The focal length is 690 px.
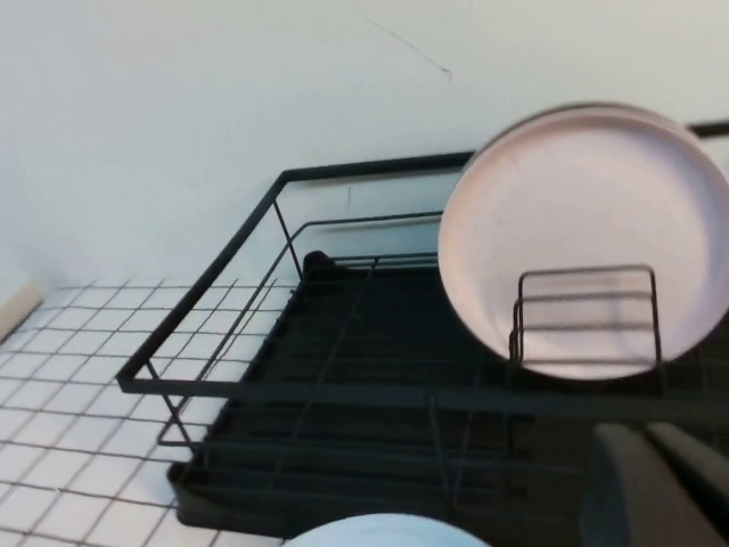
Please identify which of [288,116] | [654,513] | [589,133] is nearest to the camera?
[654,513]

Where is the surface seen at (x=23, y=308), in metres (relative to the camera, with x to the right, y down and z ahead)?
(-0.356, 0.029, 0.744)

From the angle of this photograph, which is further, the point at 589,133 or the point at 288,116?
the point at 288,116

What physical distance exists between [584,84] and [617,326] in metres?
0.174

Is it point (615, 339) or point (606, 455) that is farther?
point (615, 339)

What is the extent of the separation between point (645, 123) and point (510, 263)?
0.119 meters

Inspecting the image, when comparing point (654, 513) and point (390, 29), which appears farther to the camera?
point (390, 29)

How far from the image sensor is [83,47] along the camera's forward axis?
0.587m

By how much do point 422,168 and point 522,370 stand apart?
19.0 cm

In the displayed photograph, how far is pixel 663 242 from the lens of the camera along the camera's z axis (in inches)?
16.92

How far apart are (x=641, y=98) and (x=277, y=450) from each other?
34.8 centimetres

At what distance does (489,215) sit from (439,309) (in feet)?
0.344

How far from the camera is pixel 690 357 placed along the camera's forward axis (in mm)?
439

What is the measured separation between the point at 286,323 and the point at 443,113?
21.2 centimetres

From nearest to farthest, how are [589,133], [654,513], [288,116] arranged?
[654,513]
[589,133]
[288,116]

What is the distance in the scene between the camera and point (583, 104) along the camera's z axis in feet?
1.362

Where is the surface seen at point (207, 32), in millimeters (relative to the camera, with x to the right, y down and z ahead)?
(-116, -197, 547)

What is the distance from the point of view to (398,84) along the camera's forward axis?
1.728ft

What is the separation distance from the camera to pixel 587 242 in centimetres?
44.8

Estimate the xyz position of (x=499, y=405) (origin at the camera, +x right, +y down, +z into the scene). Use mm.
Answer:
(68, 58, 324)

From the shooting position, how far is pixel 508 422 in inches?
16.66

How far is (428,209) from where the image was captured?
0.589m

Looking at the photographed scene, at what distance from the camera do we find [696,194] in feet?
1.359
